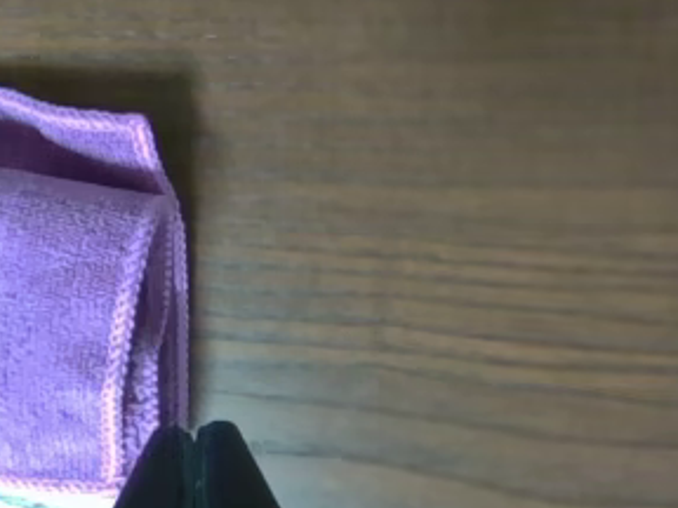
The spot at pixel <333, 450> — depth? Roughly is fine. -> 22 cm.
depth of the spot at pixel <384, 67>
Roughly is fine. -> 20 cm.
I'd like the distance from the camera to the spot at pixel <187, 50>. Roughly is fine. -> 20 cm.
